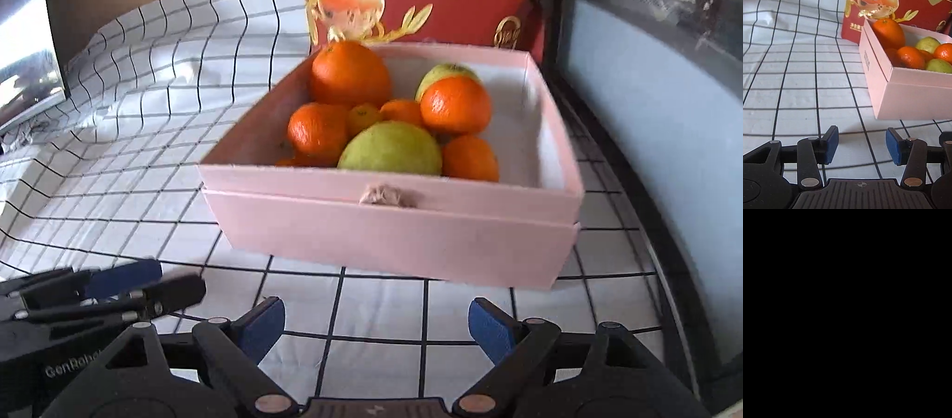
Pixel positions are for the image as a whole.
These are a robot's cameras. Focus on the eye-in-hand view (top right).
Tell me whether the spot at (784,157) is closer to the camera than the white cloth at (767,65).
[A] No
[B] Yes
B

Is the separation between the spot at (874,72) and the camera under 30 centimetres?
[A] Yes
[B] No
A

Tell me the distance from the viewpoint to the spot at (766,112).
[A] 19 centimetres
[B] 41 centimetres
A

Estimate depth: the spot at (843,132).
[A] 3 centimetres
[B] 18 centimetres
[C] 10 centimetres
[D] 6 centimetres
B

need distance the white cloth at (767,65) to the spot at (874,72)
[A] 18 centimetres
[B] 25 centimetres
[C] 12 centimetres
A

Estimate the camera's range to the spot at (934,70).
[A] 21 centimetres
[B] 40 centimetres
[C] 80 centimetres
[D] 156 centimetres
A

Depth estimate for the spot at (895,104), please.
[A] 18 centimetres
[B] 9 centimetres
A

